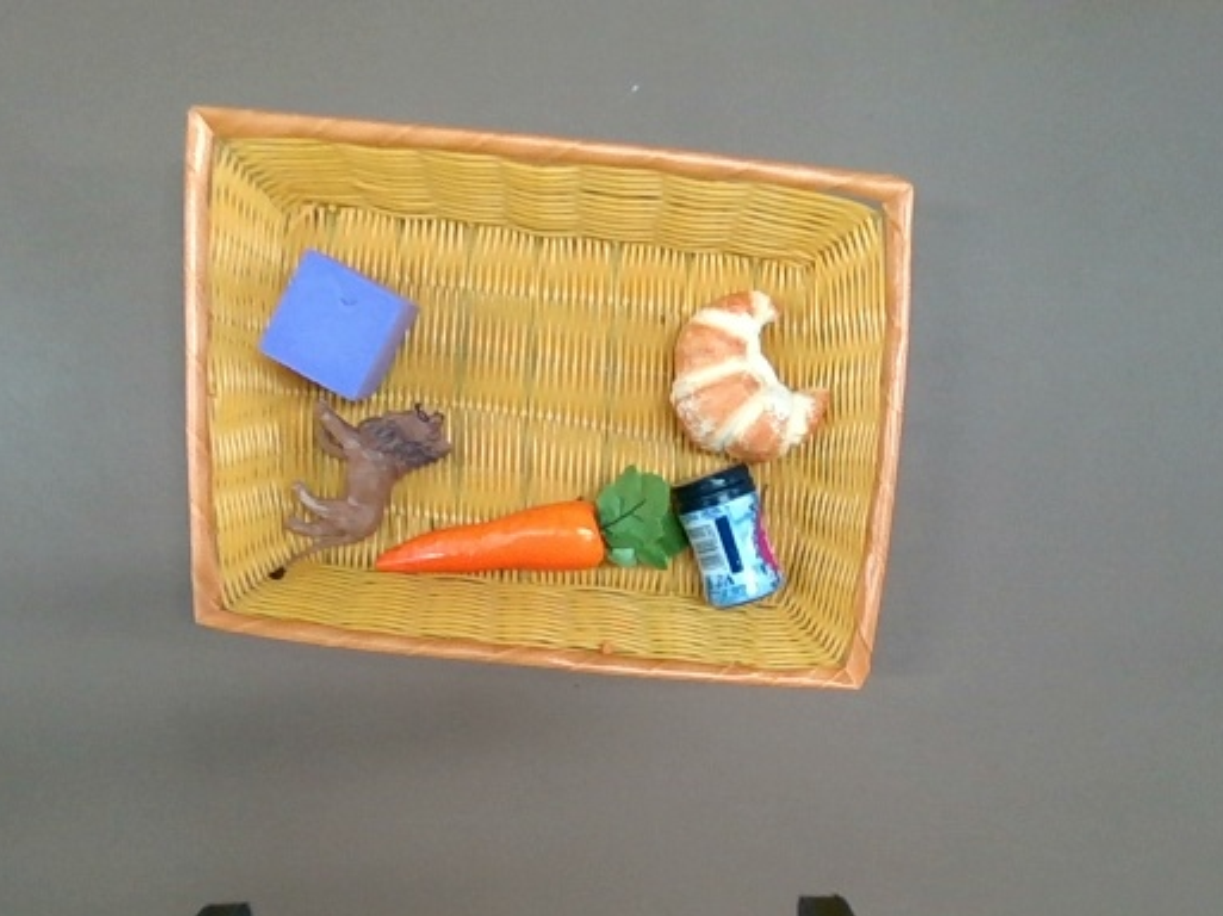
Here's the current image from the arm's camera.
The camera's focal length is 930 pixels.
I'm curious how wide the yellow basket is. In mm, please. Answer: 397 millimeters
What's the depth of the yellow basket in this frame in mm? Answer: 572 millimeters
